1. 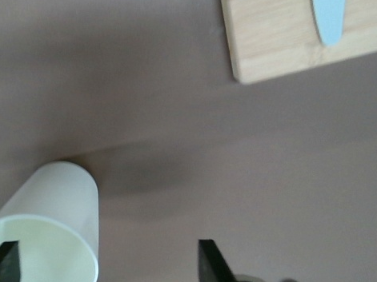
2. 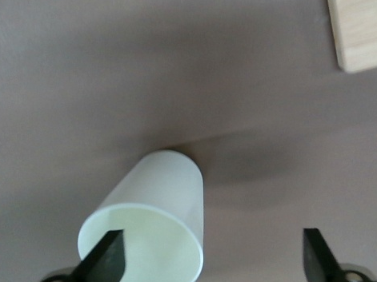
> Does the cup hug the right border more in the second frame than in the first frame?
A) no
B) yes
B
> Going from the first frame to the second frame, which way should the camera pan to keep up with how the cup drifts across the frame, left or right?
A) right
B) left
A
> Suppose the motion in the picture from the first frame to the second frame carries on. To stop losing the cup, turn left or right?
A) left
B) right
B
